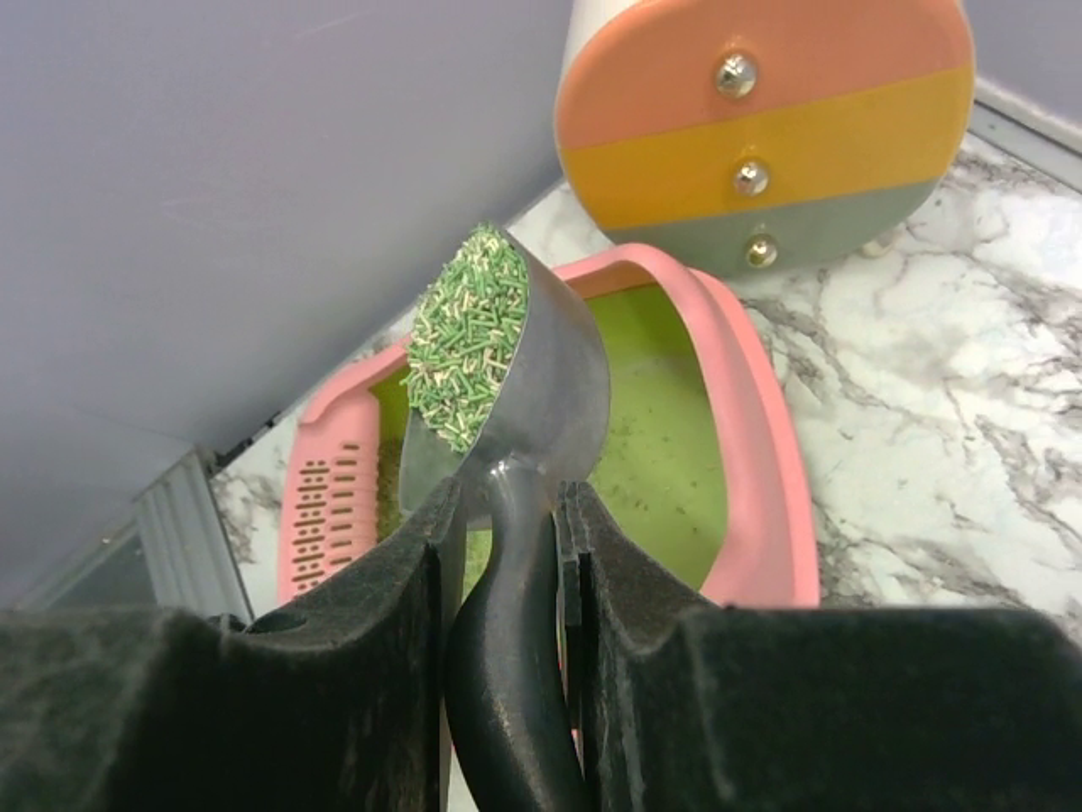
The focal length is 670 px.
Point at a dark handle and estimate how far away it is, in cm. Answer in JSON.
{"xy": [513, 740], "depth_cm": 9.2}
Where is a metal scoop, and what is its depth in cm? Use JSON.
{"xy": [546, 427], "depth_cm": 16.5}
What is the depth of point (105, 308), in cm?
53.9
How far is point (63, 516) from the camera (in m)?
0.667
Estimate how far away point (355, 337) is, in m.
0.697
